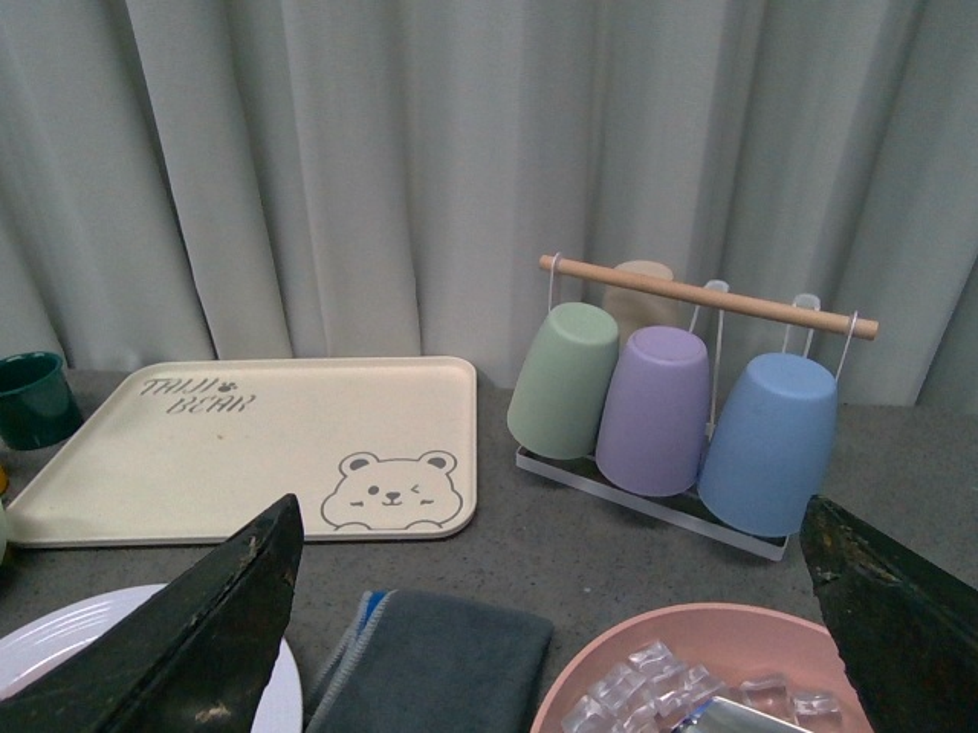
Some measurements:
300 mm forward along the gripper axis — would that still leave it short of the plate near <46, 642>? no
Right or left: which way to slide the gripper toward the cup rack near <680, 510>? I'm going with right.
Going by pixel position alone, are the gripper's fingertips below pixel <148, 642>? No.
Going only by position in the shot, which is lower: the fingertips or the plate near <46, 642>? In the shot, the plate near <46, 642> appears lower than the fingertips.
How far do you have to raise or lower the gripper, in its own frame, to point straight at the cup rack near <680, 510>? Move the gripper 0.26 m down.
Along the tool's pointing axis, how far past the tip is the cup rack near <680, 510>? That'd be 0.28 m.
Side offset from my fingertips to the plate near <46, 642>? Probably 0.28 m left.
